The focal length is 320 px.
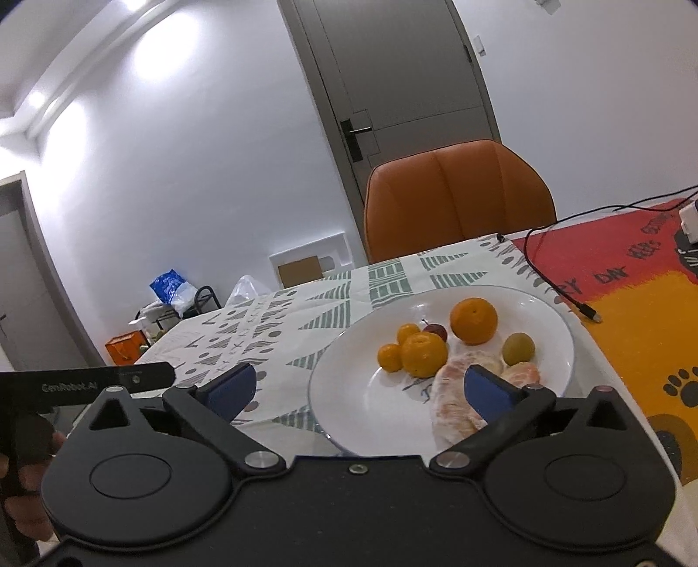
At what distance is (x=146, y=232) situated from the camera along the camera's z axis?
181.3cm

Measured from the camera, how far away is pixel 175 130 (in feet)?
5.075

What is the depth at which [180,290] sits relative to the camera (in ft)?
5.978

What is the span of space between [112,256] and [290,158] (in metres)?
1.548

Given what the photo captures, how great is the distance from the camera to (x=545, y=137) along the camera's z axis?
3.379 ft

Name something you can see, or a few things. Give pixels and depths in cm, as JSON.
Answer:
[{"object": "white plate", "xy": [349, 415], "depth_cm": 23.3}]

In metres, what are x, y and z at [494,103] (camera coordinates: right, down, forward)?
(0.700, -0.956, 1.384)

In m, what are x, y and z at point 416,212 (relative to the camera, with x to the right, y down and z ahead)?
(0.137, -0.179, 0.749)

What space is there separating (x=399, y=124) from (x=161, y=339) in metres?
1.465

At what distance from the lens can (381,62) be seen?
1.383 metres

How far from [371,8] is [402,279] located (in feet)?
5.487

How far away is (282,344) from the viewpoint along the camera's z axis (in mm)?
397

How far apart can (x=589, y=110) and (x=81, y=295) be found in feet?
11.233

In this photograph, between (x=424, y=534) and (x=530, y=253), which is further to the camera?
(x=530, y=253)

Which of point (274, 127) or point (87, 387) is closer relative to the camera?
point (87, 387)

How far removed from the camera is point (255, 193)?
1.700 metres

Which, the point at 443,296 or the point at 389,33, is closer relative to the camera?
the point at 443,296

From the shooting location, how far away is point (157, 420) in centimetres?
7.3
